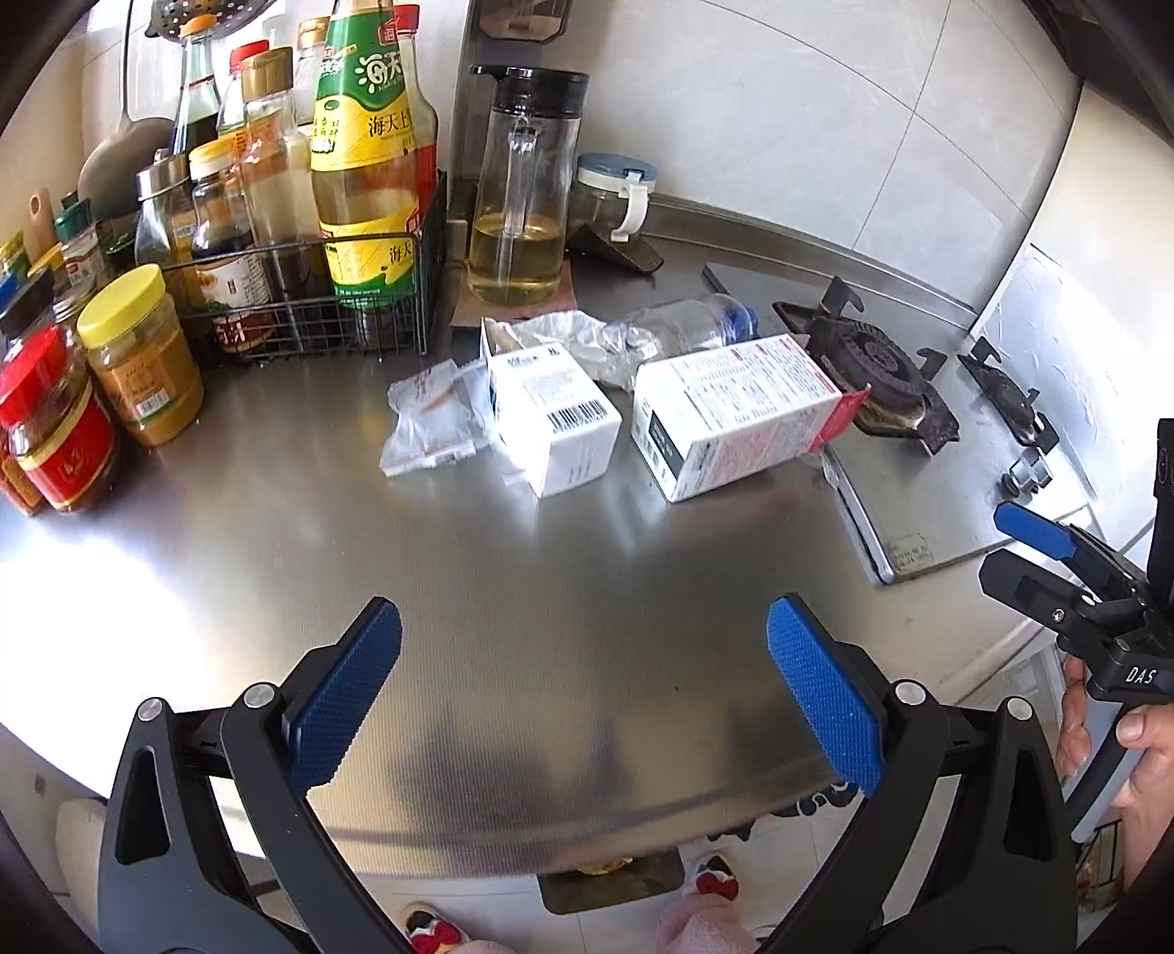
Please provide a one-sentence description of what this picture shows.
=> The picture shows a metal kitchen counter holding condiment bottles and jars, a glass pitcher, white boxes, clear plastic packaging and a gas stove, with the black and blue jaws of a gripper in the foreground.
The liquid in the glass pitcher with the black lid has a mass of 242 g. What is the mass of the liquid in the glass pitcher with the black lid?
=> The liquid in the pitcher has a mass of 242 g.
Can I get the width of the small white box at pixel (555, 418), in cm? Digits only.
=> 8.8
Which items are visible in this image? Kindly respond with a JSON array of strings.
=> ["metal counter", "condiment bottles", "jars", "black wire rack", "ladle", "glass pitcher with black lid", "clear container with blue lid and white handle", "white boxes", "clear plastic packaging", "clear plastic bottle", "gas stove", "tiled wall", "grippers with blue pads", "hand", "slippers"]
